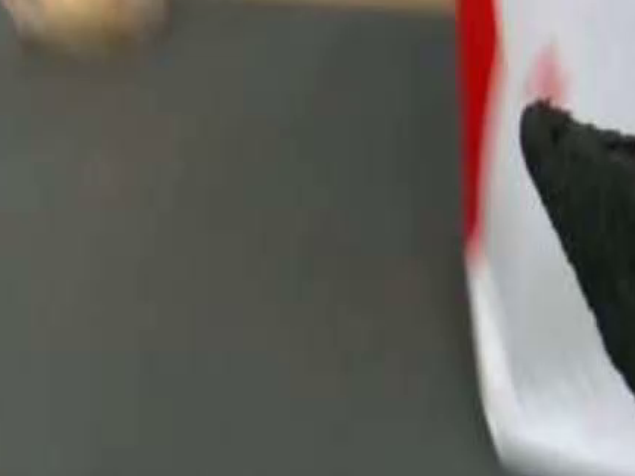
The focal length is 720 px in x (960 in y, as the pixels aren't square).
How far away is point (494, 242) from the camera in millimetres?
229

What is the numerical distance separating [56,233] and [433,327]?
0.166m

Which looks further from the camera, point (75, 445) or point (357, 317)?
point (357, 317)

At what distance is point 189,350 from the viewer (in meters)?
0.268

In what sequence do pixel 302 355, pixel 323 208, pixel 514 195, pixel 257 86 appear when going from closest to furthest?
pixel 514 195
pixel 302 355
pixel 323 208
pixel 257 86

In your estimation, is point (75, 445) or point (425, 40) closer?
point (75, 445)

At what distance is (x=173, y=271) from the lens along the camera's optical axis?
0.985ft

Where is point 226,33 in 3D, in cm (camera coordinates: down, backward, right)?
(-10.8, -49.5, -6.4)

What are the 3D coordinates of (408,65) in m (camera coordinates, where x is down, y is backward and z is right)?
(-0.080, -0.450, 0.054)

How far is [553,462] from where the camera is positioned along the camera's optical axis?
230mm

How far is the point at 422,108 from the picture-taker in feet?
1.343

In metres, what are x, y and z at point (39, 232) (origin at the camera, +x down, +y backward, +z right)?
(-0.001, -0.317, -0.128)

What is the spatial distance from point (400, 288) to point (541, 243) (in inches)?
3.52

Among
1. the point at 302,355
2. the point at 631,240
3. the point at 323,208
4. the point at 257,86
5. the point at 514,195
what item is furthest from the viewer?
the point at 257,86

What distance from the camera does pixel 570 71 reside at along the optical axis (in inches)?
7.76

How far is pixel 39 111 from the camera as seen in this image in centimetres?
40.5

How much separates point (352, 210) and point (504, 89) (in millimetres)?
131

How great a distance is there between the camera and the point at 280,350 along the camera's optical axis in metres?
0.270

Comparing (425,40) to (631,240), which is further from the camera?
(425,40)

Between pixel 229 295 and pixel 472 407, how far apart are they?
0.311 ft

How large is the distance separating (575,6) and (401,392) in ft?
0.367

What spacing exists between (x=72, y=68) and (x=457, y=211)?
0.258 meters

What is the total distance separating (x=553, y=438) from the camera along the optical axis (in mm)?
228
